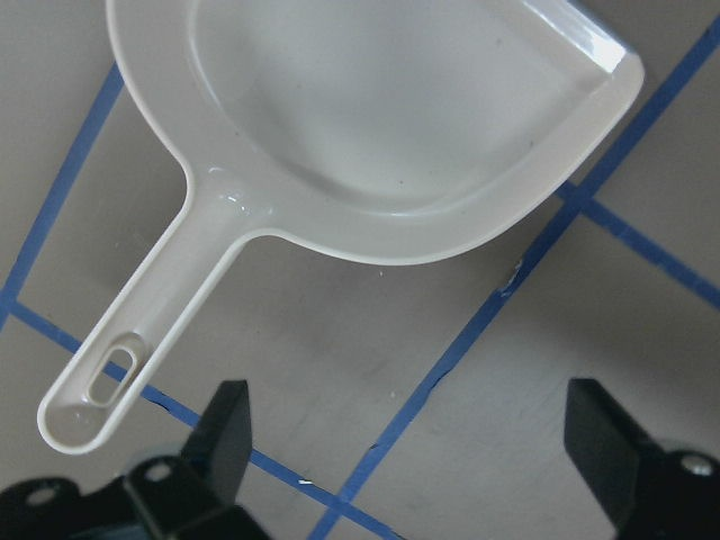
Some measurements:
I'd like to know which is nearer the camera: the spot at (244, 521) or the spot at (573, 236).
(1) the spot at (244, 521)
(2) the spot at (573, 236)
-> 1
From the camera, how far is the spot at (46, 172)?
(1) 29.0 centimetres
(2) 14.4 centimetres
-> 1
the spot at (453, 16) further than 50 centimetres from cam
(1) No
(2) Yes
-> 1
